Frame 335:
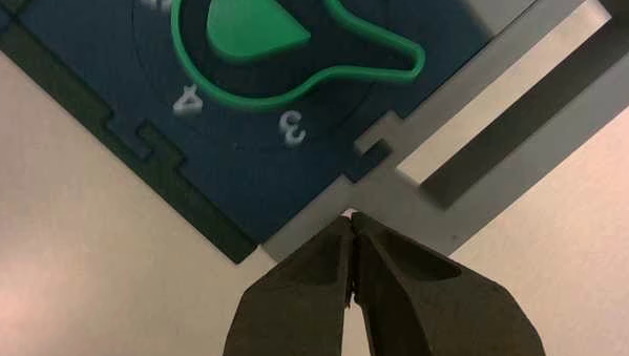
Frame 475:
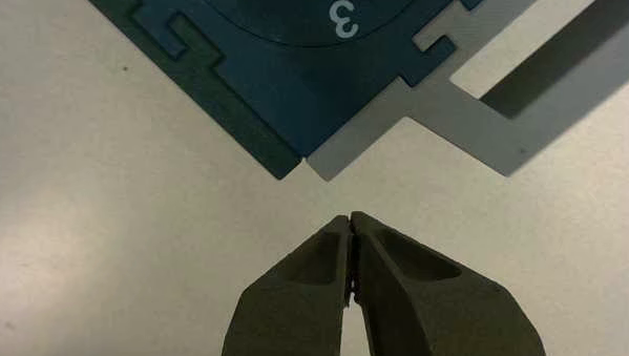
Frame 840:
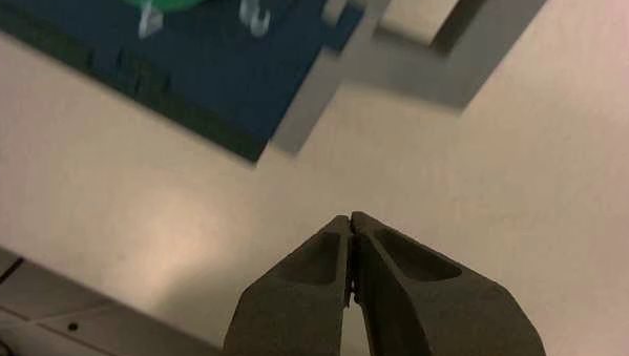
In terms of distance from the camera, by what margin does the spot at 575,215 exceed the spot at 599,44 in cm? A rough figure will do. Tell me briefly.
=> About 4 cm.
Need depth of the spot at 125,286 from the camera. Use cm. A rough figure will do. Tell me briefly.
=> The depth is 31 cm.
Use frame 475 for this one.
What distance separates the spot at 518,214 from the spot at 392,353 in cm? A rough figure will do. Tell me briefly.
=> About 16 cm, straight-line.
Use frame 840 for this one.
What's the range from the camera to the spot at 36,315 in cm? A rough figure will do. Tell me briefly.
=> I'd estimate 45 cm.
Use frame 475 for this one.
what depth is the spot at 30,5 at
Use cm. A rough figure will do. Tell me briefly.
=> Around 20 cm.
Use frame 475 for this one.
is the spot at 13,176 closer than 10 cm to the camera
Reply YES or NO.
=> NO
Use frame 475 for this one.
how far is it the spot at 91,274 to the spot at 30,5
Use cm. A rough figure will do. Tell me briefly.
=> It's about 14 cm.
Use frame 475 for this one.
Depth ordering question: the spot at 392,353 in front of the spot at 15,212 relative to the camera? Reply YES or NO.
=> YES
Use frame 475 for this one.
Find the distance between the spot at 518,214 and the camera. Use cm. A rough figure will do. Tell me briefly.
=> 24 cm, roughly.
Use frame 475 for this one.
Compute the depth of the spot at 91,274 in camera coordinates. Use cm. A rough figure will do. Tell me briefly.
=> Roughly 25 cm.
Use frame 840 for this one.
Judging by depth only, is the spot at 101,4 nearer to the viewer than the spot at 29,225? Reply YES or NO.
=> YES
